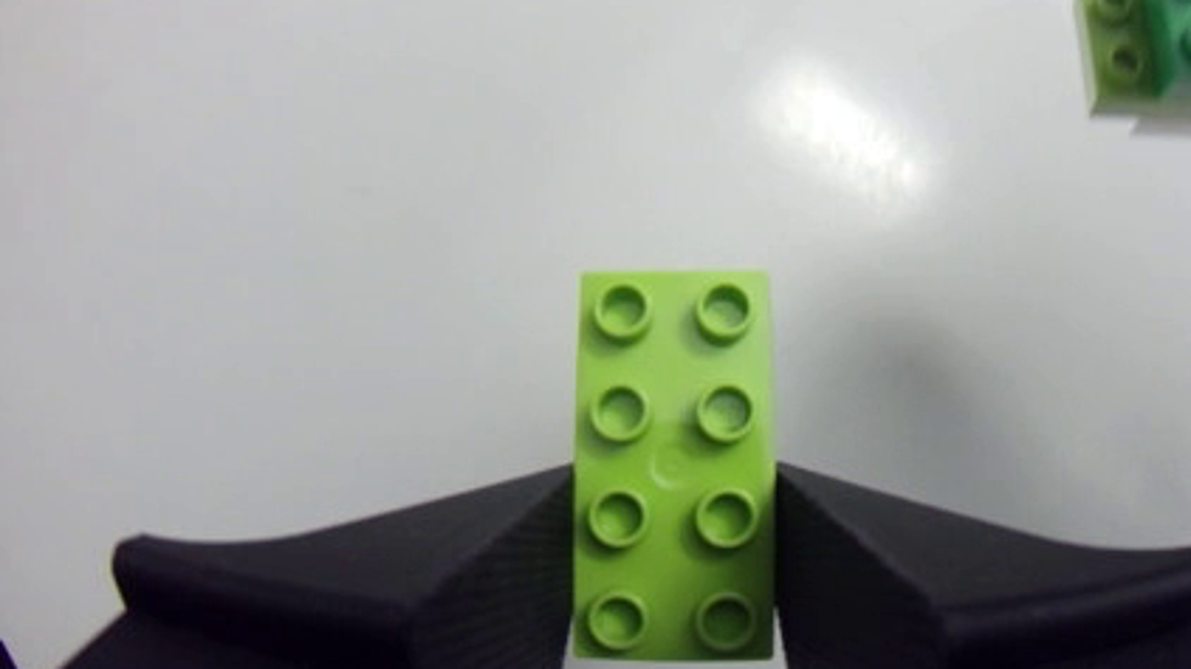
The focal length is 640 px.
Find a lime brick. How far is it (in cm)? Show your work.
Pixel: (675, 461)
Opposite edges: (574, 465), (774, 465)
Size in the image = 774 - 574 = 200 px
Real size ≈ 3.1 cm
Depth = focal length × real size / size in the image = 640 × 3.1 / 200 = 9.9 cm
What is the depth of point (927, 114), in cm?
24.7
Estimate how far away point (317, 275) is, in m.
0.211
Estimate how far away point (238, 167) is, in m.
0.215
